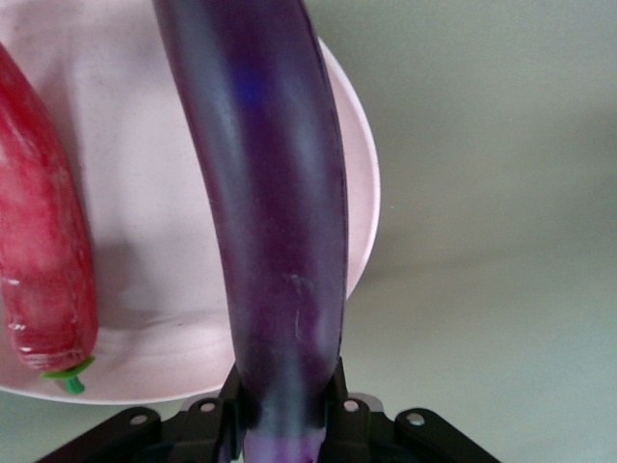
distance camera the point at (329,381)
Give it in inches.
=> roughly 4.9 inches
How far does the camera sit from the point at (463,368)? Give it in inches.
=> roughly 11.9 inches
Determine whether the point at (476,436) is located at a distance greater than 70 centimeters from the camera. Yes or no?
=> no
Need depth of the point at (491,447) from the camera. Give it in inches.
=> roughly 15.5 inches
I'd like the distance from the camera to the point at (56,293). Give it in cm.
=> roughly 15.0 centimeters
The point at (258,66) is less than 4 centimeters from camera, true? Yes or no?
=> no
